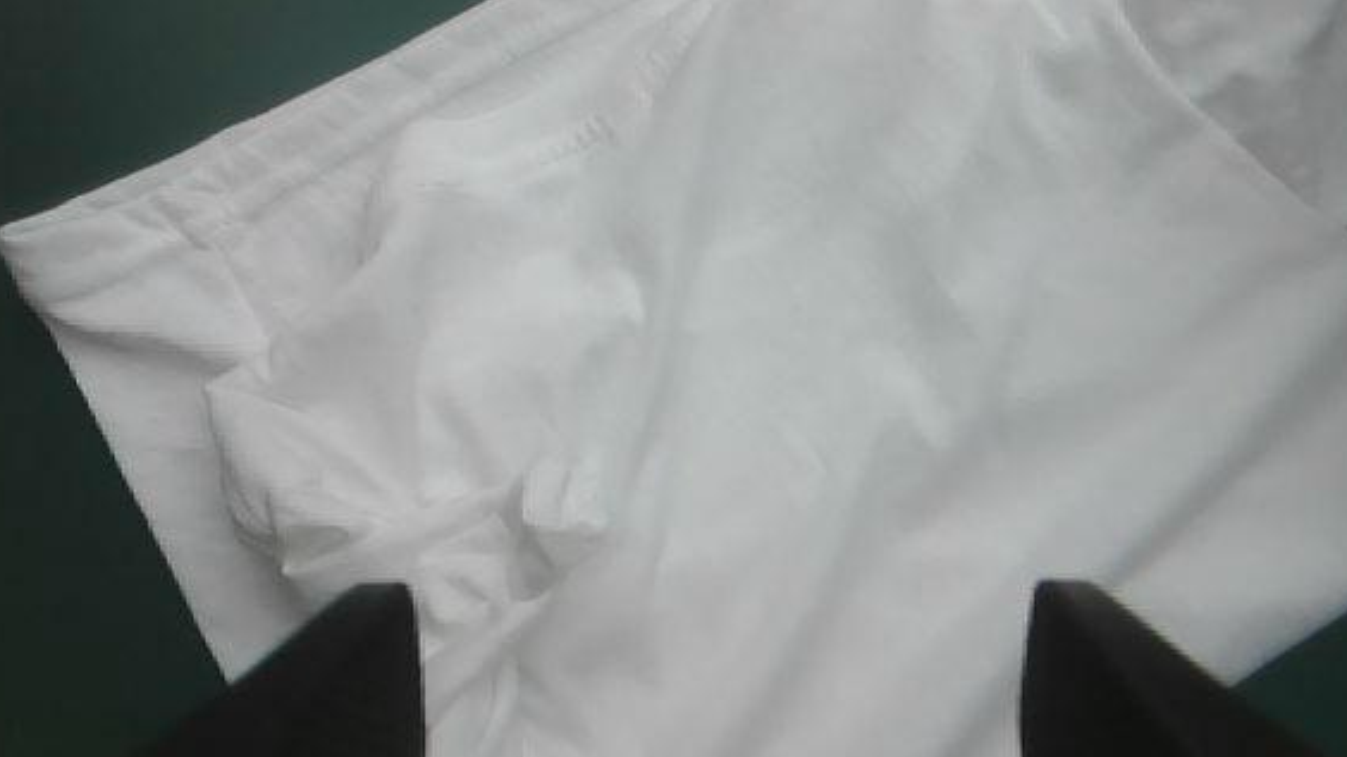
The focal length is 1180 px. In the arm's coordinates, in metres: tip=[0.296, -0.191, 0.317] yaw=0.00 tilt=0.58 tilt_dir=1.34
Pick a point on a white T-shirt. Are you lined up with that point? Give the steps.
White T-shirt: at (875, 271)
Spot straight below the gripper: (610, 621)
Error right in the image: about 0.088 m
Error up in the image: about 0.110 m
Image right, in the arm's axes = (cos(yaw), sin(yaw)) = (cos(0.00), sin(0.00)) = (1.000, 0.000)
Image up, in the arm's axes = (-sin(yaw), cos(yaw)) = (0.000, 1.000)
Move = error right * image right + error up * image up = 0.088 * (1.000, 0.000) + 0.110 * (0.000, 1.000) = (0.088, 0.110) m
Goal = tip + move = (0.296, -0.191) + (0.088, 0.110) = (0.384, -0.081) m
Distance to move = sqrt(0.088^2 + 0.110^2) = 0.141 m
Lined up (within 0.02 m)? 0.141 >= 0.02, so no
